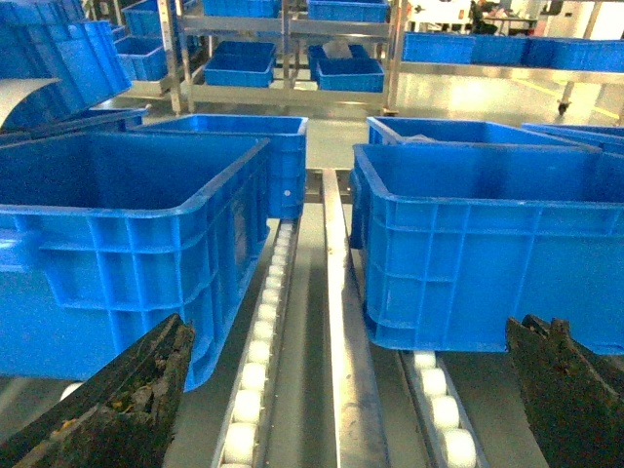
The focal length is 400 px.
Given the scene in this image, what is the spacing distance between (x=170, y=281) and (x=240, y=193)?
0.189m

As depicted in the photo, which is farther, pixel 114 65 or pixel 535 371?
pixel 114 65

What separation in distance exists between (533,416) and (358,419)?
0.744 ft

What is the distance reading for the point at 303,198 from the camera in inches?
31.06

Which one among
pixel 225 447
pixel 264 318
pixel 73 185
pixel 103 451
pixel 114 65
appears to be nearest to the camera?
pixel 103 451

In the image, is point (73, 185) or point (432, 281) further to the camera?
point (73, 185)

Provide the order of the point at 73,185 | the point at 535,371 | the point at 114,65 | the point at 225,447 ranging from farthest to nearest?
1. the point at 114,65
2. the point at 73,185
3. the point at 225,447
4. the point at 535,371

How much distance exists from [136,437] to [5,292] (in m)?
0.307

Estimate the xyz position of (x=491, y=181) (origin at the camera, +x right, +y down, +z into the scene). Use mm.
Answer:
(289, -104, 668)

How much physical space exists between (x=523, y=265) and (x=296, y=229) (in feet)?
1.436

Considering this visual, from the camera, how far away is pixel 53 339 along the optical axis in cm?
31.6

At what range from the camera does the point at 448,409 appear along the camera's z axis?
0.333 m

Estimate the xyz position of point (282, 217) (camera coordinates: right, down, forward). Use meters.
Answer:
(-0.076, -0.048, 0.758)

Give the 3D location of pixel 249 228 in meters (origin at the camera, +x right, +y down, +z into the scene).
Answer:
(-0.098, -0.019, 0.532)

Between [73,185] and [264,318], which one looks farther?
[73,185]

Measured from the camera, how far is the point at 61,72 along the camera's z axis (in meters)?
0.770

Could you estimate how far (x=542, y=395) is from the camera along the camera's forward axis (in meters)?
0.095

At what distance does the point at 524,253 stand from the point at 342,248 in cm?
26.6

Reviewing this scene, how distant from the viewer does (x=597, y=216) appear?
1.099 ft

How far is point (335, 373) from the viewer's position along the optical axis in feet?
1.100

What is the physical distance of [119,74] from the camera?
91.2 centimetres

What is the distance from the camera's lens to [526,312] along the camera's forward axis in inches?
14.86

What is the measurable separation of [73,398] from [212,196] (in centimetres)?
28.0
